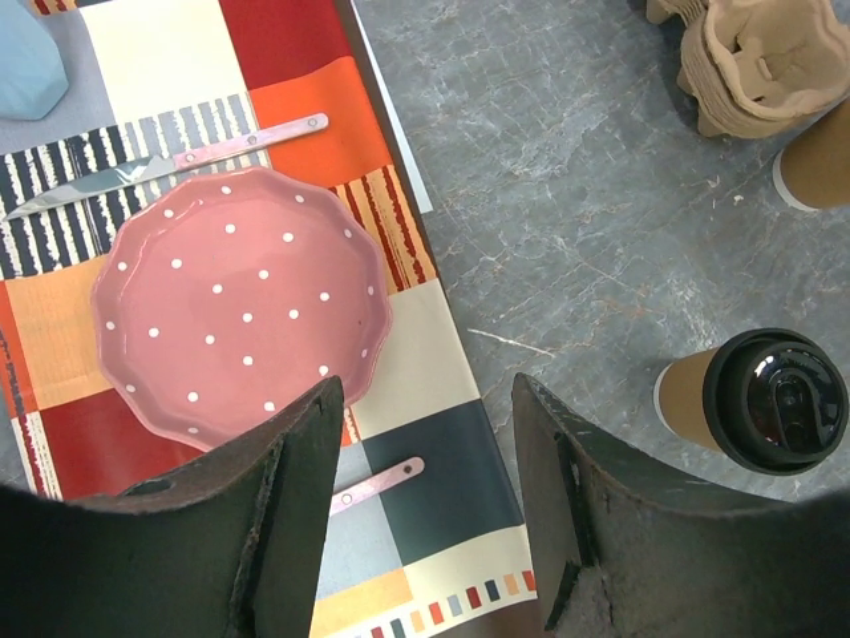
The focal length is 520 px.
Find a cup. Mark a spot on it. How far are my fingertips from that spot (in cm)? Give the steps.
Where the fingertips would meet: at (426, 386), depth ≈ 14.9 cm
Cup: at (760, 399), depth ≈ 29.9 cm
Forward = object depth − fingertip depth = 29.9 − 14.9 = 15.0 cm
Right of the fingertips ≈ 19.2 cm
Down from the fingertips ≈ 2.7 cm
Straight-line distance = √(forward² + right² + down²) = √(15.0² + 19.2² + 2.7²) = 24.5 cm
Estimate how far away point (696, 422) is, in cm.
33.0
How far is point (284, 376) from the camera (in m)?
0.361
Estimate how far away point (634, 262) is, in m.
0.413
